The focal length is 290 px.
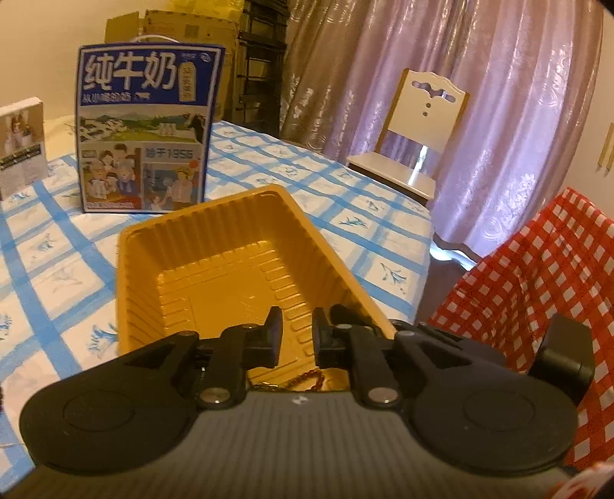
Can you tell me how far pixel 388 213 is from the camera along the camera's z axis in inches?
24.89

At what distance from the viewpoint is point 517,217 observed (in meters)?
1.25

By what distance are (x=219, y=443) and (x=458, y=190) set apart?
1.64m

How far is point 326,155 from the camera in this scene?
166.1cm

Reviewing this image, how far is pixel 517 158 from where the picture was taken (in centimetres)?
113.8

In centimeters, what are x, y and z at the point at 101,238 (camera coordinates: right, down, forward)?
(-29.0, -0.7, 34.8)

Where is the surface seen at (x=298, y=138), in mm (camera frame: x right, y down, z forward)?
(2, -678, 1767)

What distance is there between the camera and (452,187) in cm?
139.5

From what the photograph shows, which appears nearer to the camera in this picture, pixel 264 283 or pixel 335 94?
pixel 264 283

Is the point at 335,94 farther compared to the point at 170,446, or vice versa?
the point at 335,94

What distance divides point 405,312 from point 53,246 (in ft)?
1.72

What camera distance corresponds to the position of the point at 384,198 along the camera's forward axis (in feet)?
2.31

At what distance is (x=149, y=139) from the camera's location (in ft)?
1.18

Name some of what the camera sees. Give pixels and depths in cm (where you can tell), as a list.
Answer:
- red-brown bead bracelet (307,380)
- milk carton (146,127): 34.7 cm
- blue-checked tablecloth (49,268)

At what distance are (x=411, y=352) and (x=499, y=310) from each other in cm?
81.4

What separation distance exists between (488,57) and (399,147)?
759mm

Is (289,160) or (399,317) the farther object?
(289,160)

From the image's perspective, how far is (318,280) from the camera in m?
0.28
